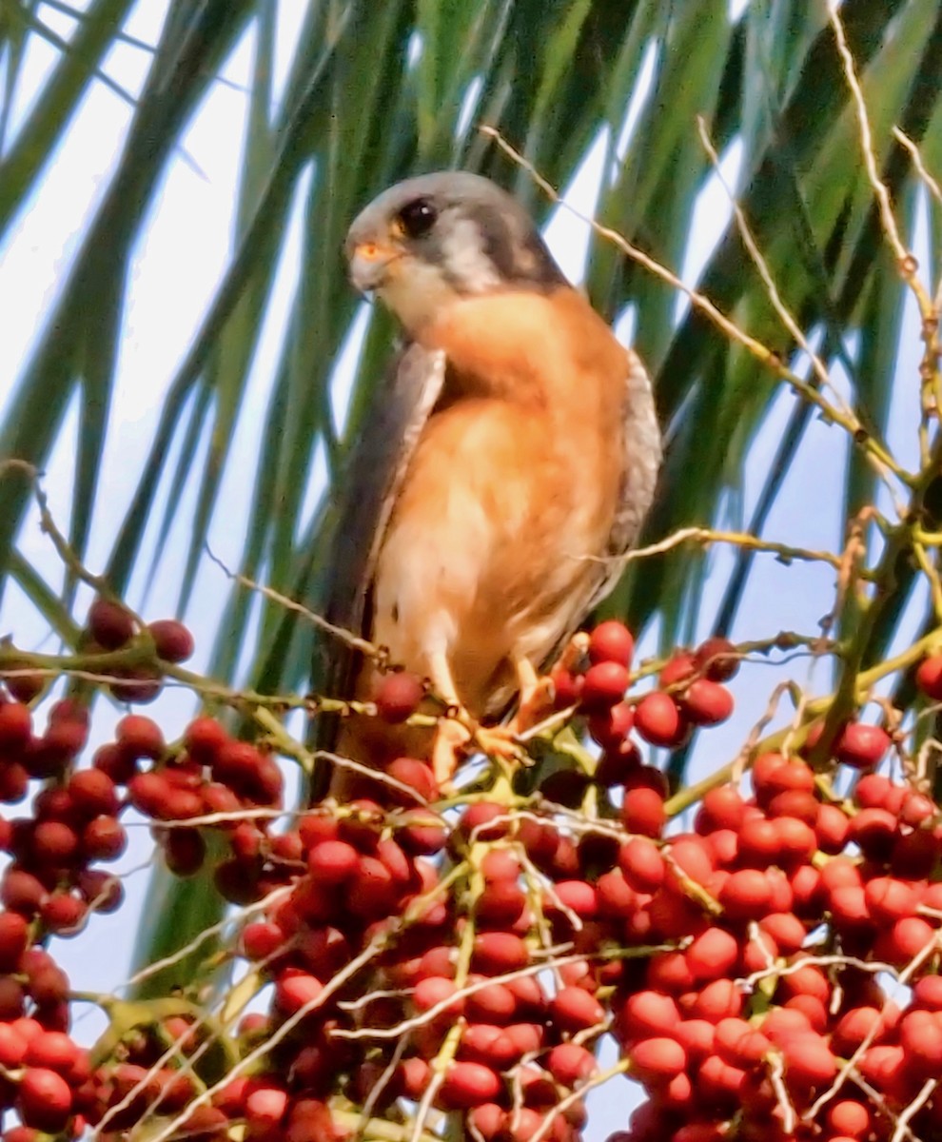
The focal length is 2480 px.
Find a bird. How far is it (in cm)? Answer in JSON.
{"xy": [479, 472], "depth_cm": 64.9}
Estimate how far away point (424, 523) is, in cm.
65.9
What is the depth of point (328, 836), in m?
0.432
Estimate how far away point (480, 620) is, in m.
0.672
